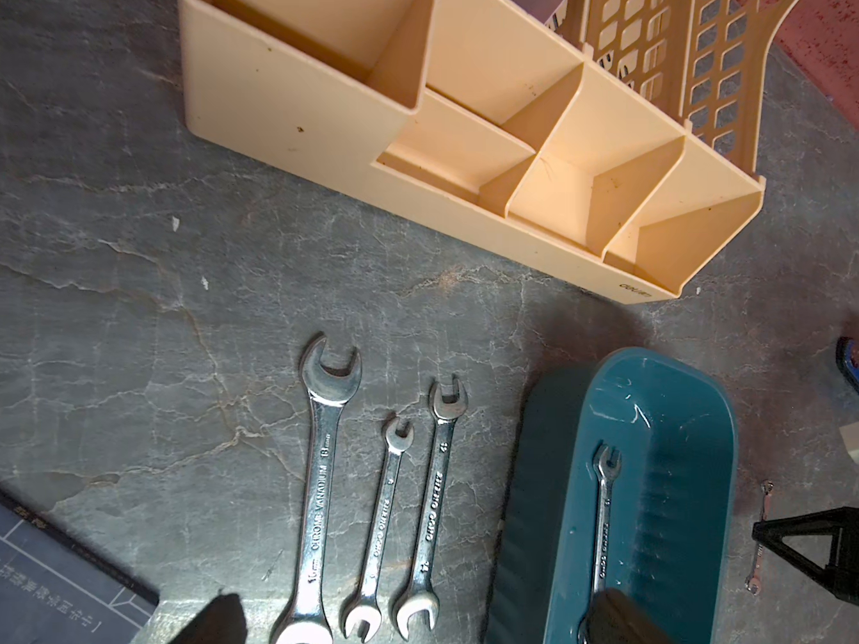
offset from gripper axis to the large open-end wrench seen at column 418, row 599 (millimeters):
right 1, down 150
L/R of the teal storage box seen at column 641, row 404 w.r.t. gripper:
right
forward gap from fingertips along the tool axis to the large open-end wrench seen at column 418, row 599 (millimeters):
114
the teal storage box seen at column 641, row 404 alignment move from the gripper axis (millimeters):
right 186, down 98
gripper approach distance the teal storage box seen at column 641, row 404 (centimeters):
24.3
